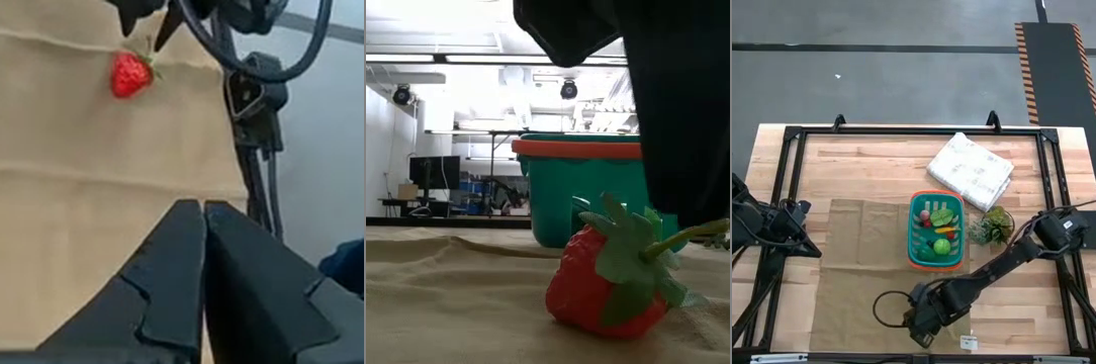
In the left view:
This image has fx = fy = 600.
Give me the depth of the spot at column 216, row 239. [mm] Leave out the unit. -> 90
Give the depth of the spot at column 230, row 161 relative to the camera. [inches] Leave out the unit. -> 19.5
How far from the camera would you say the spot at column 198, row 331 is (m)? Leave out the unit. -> 0.064
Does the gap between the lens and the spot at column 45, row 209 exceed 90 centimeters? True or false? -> False.
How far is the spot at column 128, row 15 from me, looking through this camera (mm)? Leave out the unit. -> 383
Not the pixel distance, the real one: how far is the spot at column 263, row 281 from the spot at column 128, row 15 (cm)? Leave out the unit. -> 33.3
